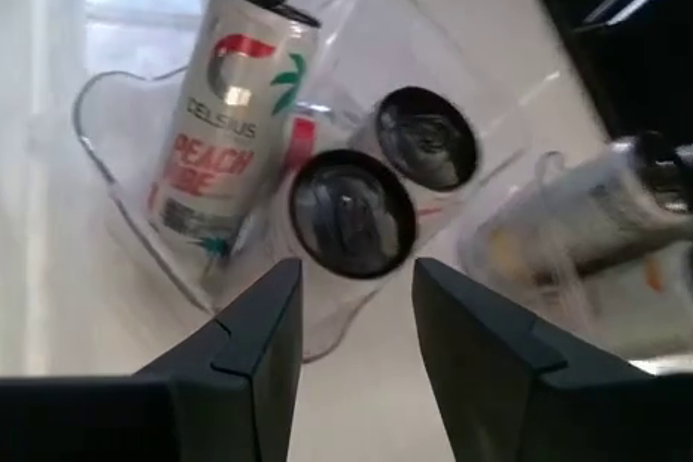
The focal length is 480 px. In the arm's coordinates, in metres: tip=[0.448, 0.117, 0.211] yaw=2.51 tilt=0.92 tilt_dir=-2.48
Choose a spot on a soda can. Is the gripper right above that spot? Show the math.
Soda can: at (672, 303)
Going straight down, the gripper lands at: (210, 393)
Offset right in the picture ~ 0.212 m
Offset up in the picture ~ 0.036 m
Picture right, in the arm's axes = (cos(yaw), sin(yaw)) = (cos(2.51), sin(2.51)) = (-0.807, 0.590)
Picture up, in the arm's axes = (-sin(yaw), cos(yaw)) = (-0.590, -0.807)
Move = offset right * picture right + offset up * picture up = 0.212 * (-0.807, 0.590) + 0.036 * (-0.590, -0.807) = (-0.192, 0.096) m
Goal = tip + move = (0.448, 0.117) + (-0.192, 0.096) = (0.256, 0.213) m
Length of the move = sqrt((-0.192)**2 + 0.096**2) = 0.215 m
Lined up (within 0.02 m)? 0.215 >= 0.02, so no
